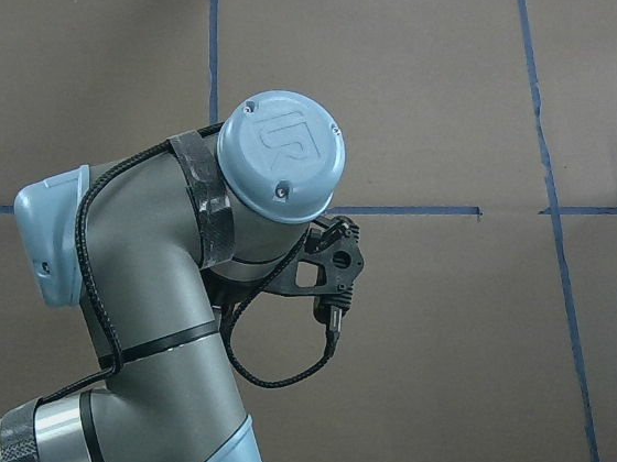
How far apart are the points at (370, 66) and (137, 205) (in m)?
0.634
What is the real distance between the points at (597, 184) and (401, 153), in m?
0.234
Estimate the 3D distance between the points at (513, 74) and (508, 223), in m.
0.212
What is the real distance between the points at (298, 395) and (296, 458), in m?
0.067
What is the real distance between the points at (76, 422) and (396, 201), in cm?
57.4
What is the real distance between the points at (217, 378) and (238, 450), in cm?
4.3
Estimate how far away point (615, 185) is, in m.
0.916
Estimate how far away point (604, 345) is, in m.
0.848
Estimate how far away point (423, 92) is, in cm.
96.3
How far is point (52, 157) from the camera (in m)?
0.922
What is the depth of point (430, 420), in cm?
81.6
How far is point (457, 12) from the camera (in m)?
1.002
